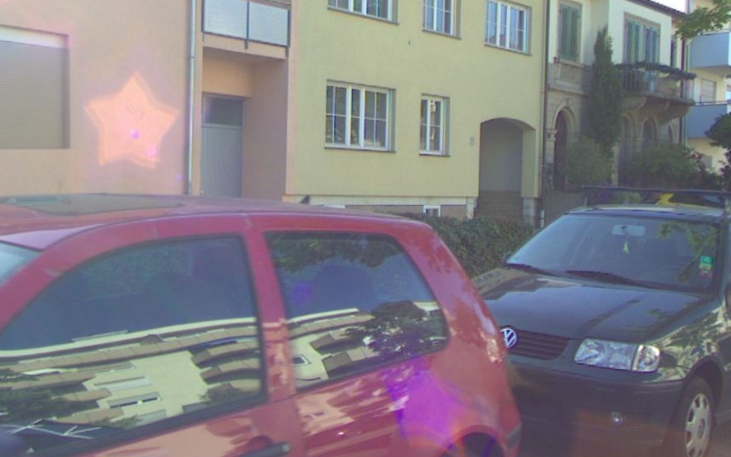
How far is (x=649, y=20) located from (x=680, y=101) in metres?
3.07

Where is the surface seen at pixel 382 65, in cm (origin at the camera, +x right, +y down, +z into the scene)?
(36, -381, 2068)

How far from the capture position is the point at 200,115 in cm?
1813

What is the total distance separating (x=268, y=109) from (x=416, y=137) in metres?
4.68

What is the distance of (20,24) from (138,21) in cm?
246

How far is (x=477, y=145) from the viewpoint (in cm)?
2405

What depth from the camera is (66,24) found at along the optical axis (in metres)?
13.9

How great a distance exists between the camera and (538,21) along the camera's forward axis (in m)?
26.3

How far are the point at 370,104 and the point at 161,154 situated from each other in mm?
6727

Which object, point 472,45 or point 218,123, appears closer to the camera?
point 218,123

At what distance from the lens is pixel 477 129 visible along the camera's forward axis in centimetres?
2405

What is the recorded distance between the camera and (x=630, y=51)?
30.0 meters

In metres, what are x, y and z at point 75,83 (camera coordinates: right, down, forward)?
(-5.10, -2.46, 14.05)

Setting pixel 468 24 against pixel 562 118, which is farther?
pixel 562 118

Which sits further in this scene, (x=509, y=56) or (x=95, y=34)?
(x=509, y=56)

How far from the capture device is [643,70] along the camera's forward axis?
29895 mm

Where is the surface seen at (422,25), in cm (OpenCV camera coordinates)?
(139, -498, 2186)

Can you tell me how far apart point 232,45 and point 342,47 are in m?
3.40

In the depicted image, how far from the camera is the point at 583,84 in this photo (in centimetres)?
2867

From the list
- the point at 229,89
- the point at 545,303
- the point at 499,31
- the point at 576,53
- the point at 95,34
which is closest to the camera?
the point at 545,303

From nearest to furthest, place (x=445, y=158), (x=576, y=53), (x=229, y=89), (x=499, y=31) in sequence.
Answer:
(x=229, y=89), (x=445, y=158), (x=499, y=31), (x=576, y=53)

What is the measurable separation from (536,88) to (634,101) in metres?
4.45

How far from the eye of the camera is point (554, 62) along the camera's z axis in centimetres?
2740
